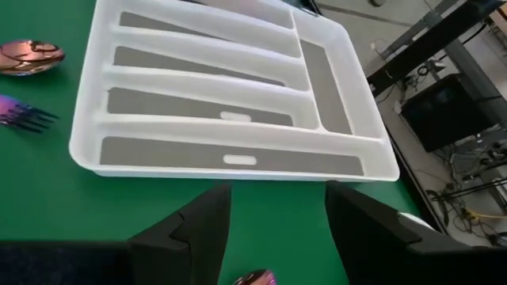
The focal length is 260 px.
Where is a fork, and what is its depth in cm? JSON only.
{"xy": [23, 111], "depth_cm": 22.4}
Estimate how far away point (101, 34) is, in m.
0.266
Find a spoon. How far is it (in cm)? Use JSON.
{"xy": [28, 55], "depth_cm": 23.0}
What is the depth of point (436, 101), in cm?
205.0
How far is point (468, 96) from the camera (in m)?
1.867
